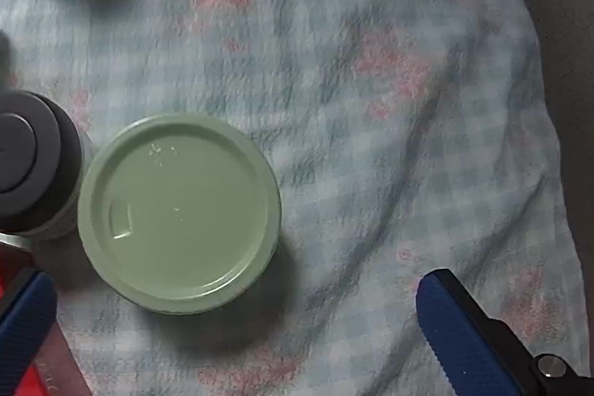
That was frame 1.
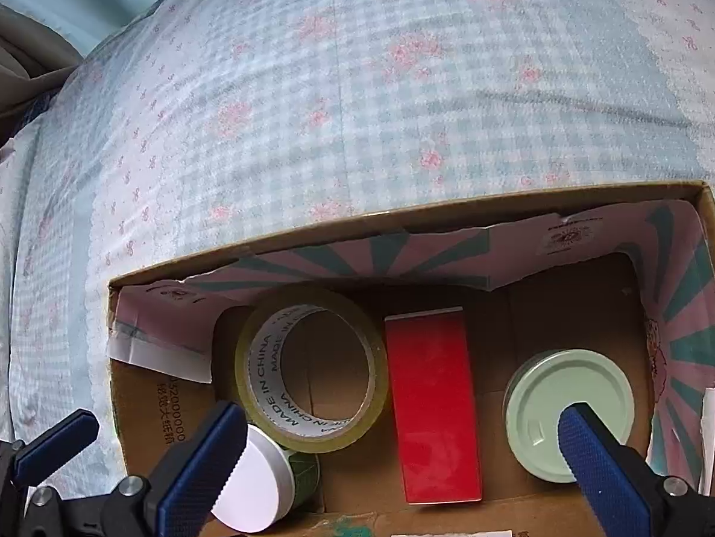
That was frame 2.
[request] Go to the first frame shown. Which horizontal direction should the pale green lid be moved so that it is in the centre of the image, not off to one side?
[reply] Right
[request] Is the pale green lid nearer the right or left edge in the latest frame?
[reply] Right
